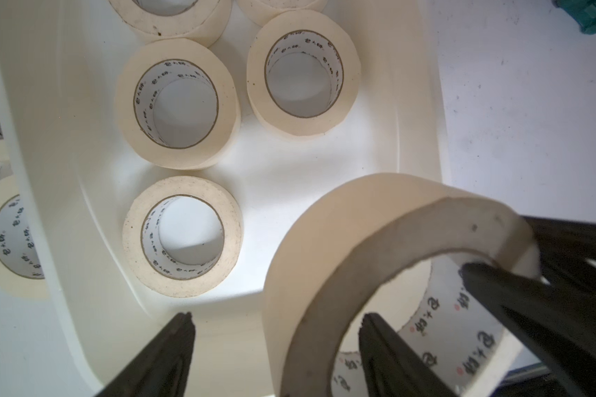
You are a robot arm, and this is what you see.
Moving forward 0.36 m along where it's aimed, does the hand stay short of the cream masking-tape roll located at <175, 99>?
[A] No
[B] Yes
A
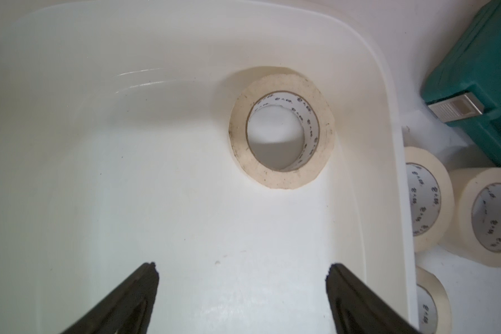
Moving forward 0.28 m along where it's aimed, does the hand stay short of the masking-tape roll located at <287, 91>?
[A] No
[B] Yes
A
